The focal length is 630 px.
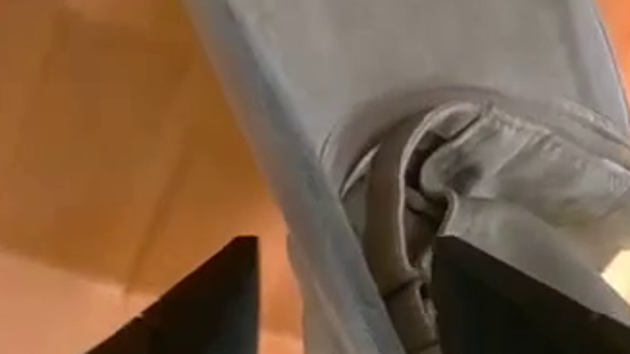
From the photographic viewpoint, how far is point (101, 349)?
65mm

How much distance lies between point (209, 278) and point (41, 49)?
0.111m

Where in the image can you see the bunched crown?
(372,268)

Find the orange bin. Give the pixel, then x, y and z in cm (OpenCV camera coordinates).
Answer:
(16, 152), at (-8.4, -0.7, 17.2)

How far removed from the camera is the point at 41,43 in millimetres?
164

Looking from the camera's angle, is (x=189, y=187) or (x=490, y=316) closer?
(x=490, y=316)

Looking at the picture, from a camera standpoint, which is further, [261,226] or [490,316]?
[261,226]

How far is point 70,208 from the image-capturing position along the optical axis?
18.2cm

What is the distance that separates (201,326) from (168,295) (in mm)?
10

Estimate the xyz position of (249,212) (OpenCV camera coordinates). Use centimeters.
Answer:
(-2.1, 1.1, 20.1)

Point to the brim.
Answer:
(401, 18)

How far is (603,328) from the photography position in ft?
0.241

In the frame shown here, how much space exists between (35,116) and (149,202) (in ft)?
0.135

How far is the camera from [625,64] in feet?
0.756

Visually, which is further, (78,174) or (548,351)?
(78,174)

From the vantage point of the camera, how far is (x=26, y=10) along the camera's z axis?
6.32 inches

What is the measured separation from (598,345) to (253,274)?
4.5 cm

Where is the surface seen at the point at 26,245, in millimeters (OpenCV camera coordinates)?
(-85, 20, 181)

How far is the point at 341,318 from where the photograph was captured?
4.09 inches

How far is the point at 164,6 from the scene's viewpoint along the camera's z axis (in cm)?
17.2
